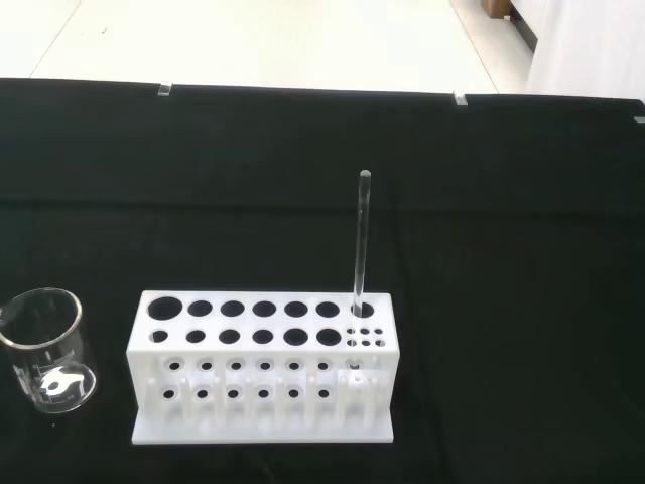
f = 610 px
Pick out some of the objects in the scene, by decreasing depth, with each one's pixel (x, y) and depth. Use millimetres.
white test tube rack: [207, 367], 520 mm
clear glass beaker: [46, 347], 509 mm
glass stirring rod: [365, 176], 446 mm

